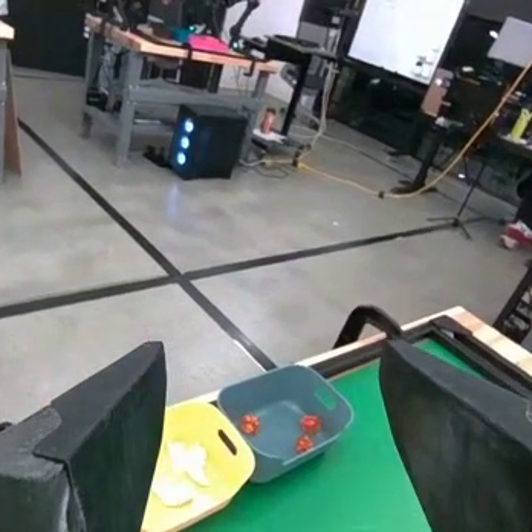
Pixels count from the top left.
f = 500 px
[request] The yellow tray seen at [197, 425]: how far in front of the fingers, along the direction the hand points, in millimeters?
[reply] Something like 345 mm.
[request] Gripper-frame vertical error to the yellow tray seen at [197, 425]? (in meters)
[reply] The gripper should go 0.270 m down.
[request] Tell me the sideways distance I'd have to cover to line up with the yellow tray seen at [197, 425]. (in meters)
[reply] Just about 0.044 m left.
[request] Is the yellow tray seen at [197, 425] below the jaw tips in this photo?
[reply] Yes.
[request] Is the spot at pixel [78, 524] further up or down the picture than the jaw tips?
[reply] The spot at pixel [78, 524] is further down in the picture.
